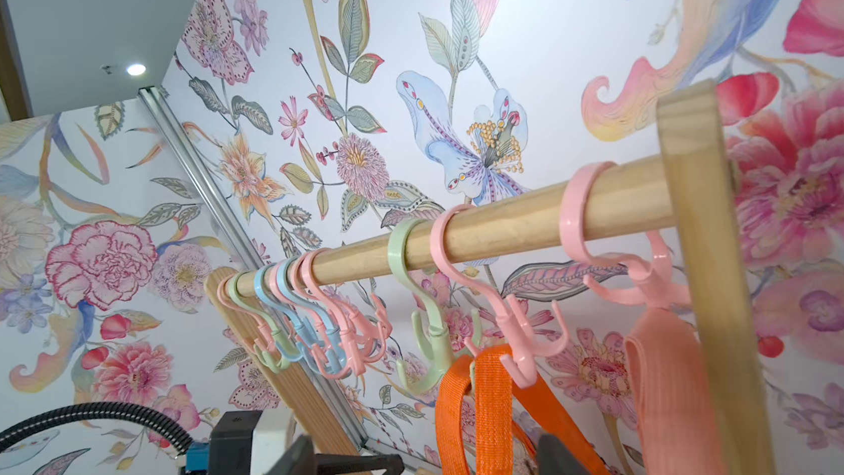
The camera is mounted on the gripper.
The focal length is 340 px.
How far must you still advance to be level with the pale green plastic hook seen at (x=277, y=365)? 293 millimeters
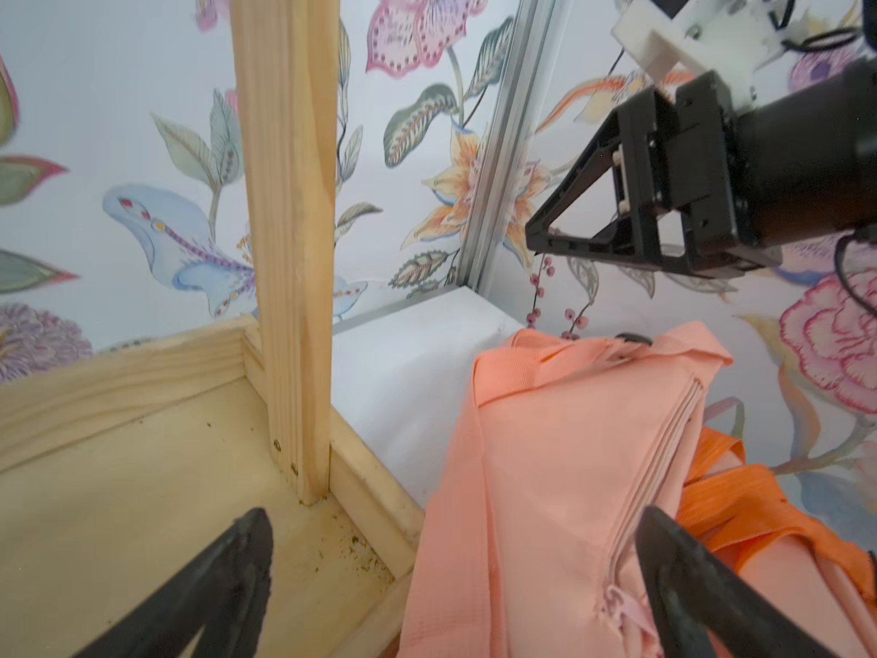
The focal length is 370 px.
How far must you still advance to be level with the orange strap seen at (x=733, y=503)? 97 millimeters
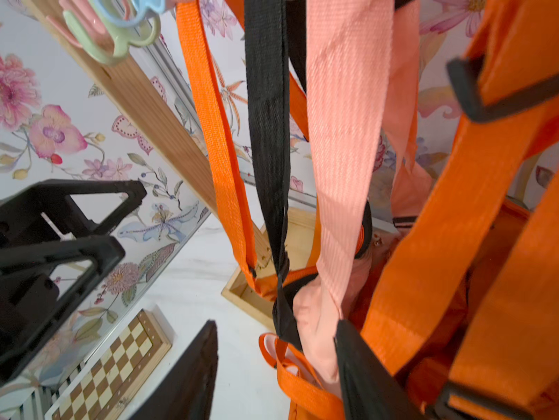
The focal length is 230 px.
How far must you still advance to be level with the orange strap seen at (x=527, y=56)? 9 millimeters
